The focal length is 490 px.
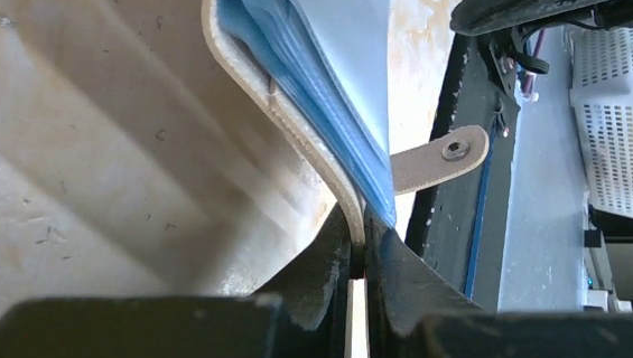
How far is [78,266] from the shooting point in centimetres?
10.6

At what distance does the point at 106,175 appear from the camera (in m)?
0.111

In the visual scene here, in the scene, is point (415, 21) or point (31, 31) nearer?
point (31, 31)

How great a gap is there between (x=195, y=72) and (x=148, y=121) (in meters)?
0.021

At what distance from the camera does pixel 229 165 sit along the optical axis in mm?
141

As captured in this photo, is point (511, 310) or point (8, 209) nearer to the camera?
point (8, 209)

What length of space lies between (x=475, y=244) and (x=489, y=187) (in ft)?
0.159

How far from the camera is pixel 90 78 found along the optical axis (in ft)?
0.356

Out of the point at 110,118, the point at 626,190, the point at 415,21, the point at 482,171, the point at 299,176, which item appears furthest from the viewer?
the point at 626,190

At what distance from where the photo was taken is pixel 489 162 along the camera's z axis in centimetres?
33.3

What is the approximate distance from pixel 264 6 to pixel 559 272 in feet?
1.789

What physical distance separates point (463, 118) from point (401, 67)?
87mm

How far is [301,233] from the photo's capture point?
167 millimetres

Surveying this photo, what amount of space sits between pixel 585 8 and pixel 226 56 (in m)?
0.384

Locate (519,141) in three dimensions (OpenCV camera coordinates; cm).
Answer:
(18.1, -3.3, 41.5)

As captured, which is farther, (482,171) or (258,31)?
(482,171)

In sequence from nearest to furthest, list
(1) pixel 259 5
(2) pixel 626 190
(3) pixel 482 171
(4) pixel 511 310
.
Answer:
(1) pixel 259 5, (3) pixel 482 171, (4) pixel 511 310, (2) pixel 626 190

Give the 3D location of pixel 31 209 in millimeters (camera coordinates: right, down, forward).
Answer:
(-55, 6, 99)

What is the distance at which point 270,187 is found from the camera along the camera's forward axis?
0.509ft

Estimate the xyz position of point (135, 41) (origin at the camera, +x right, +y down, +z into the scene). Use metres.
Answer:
(-0.043, -0.033, 0.117)

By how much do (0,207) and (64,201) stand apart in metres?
0.012

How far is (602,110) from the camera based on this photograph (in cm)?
67.7

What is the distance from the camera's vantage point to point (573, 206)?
654mm
